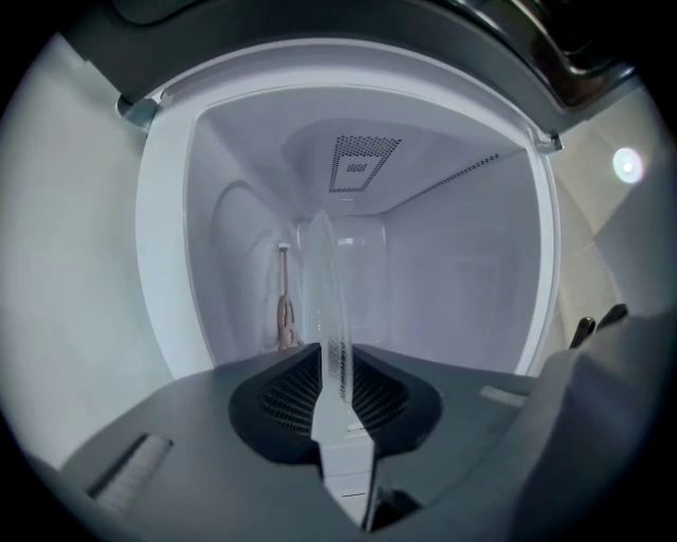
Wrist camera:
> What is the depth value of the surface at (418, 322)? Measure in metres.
about 0.219 m
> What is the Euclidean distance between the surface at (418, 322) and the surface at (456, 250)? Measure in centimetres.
about 12.8 cm
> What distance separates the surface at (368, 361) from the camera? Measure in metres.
about 0.083 m
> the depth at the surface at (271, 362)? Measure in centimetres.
about 7.7 cm
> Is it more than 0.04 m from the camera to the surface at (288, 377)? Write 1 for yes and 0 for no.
1
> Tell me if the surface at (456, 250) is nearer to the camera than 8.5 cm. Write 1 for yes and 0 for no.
0
